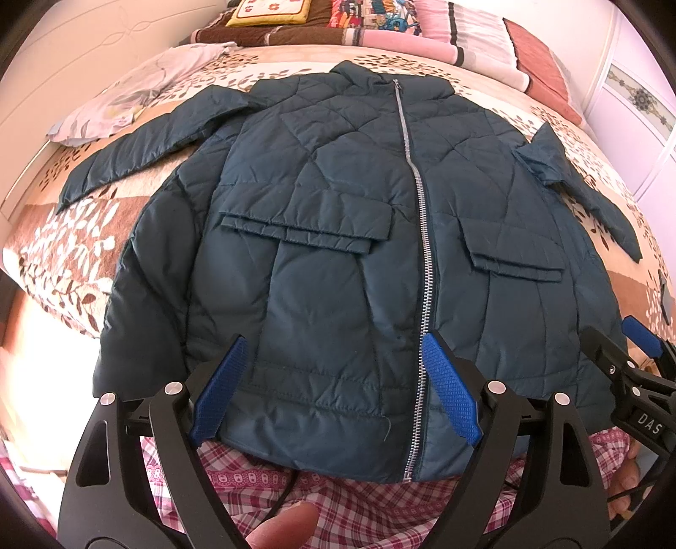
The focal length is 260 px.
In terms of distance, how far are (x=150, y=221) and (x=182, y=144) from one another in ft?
0.551

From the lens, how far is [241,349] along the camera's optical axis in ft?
0.333

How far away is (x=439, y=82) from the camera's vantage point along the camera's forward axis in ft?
1.301

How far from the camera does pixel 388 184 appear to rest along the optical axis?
0.732ft

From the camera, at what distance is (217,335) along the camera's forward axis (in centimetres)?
16.9

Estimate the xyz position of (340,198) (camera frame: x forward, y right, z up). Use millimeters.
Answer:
(209, 6, 60)

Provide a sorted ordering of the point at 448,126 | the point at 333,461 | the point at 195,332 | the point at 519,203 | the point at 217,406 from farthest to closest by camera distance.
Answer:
the point at 448,126 → the point at 519,203 → the point at 195,332 → the point at 333,461 → the point at 217,406

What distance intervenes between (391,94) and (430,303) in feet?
1.259

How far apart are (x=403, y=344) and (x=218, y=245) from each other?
0.160m

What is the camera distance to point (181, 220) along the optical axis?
0.199 m

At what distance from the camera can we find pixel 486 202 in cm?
22.5

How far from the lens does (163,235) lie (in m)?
0.183

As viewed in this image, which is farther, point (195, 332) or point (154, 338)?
point (195, 332)

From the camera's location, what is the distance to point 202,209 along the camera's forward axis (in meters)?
0.216

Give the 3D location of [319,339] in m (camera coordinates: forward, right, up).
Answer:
(0.166, -0.010, -0.046)

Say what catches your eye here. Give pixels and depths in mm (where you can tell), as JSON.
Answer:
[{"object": "dark teal quilted jacket", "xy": [330, 236], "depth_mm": 194}, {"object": "zipper", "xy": [422, 262], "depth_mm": 189}, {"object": "pale pillow", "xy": [126, 101]}]

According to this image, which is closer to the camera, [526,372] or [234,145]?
[526,372]

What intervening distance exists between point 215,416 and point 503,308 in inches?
8.15
